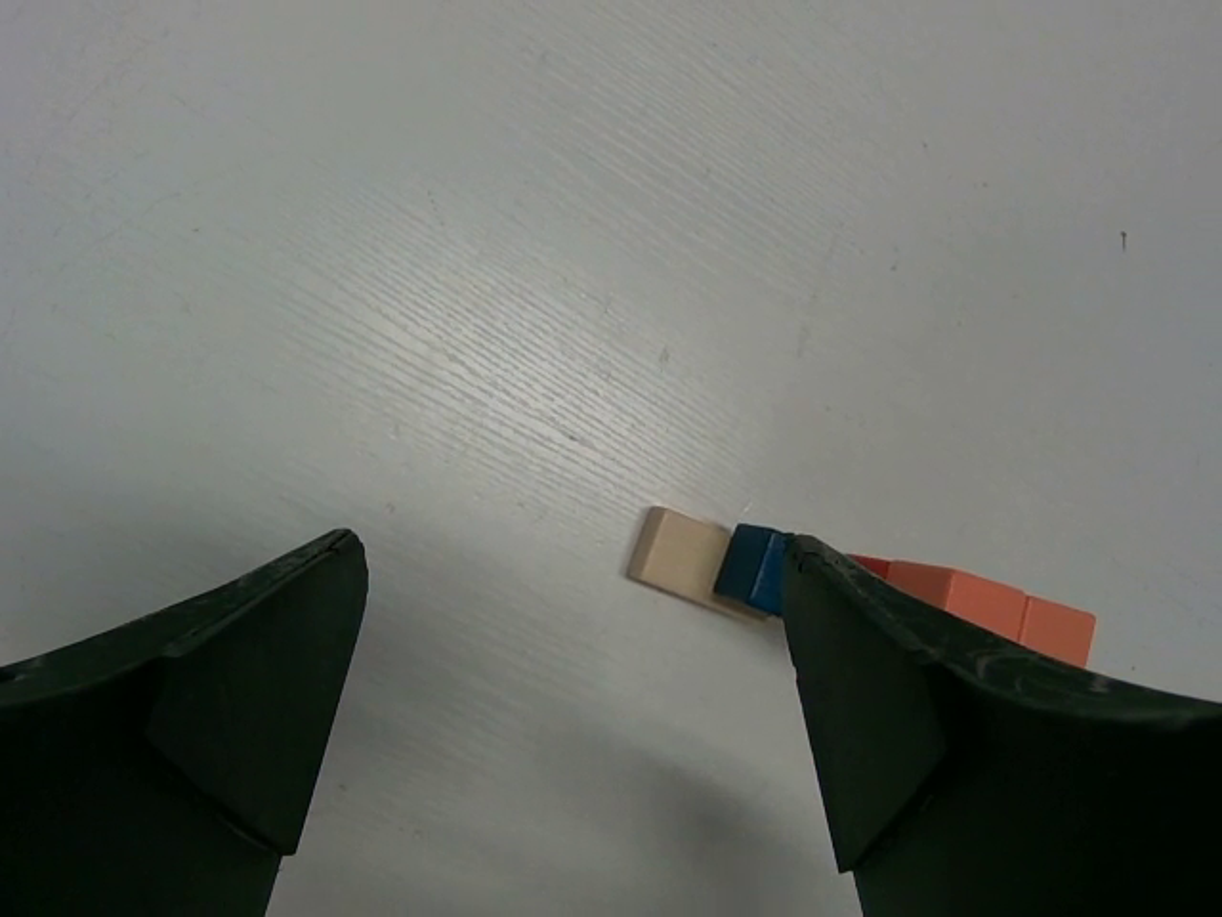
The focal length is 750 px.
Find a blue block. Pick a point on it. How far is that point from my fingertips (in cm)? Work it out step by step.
Where the fingertips would meet: at (569, 550), depth ≈ 14.9 cm
Blue block: at (749, 577), depth ≈ 27.8 cm
Forward = object depth - fingertip depth = 27.8 - 14.9 = 12.9 cm
Right of the fingertips ≈ 6.2 cm
Down from the fingertips ≈ 2.5 cm
Total distance = sqrt(forward^2 + right^2 + down^2) = sqrt(12.9^2 + 6.2^2 + 2.5^2) = 14.5 cm
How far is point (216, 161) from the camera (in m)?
0.263
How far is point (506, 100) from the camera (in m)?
0.291
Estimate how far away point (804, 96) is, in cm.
32.8
